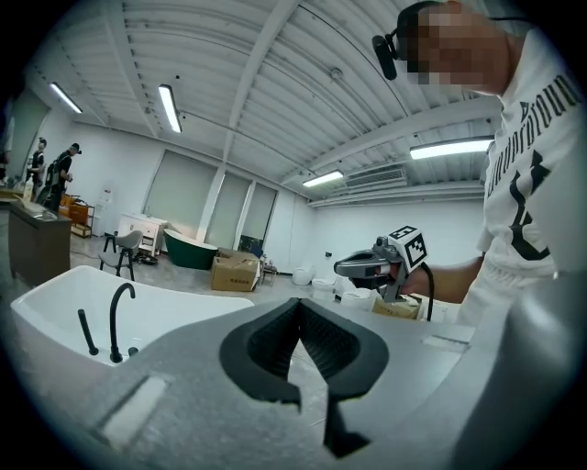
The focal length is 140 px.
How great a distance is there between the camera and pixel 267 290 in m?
2.892

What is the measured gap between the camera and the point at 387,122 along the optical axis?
4.366 ft

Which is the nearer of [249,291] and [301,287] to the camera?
[249,291]

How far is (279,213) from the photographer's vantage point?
4402 mm

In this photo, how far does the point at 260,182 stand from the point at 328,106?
3032mm

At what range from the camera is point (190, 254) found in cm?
255.5

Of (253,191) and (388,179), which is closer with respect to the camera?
(388,179)

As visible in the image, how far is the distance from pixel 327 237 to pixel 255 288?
259.9 cm

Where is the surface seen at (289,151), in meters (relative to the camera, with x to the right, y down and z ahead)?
(-0.141, -1.712, 2.657)

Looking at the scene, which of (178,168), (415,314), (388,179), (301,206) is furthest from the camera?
(301,206)

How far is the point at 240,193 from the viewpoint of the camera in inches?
151.81

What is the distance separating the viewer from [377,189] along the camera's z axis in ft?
8.881

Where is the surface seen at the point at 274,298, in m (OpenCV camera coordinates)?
(-0.424, 1.300, 2.583)

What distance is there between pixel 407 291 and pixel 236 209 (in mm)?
4175

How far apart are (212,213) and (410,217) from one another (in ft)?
15.808

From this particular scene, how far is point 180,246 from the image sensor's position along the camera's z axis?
240.1cm

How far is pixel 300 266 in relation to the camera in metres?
4.836
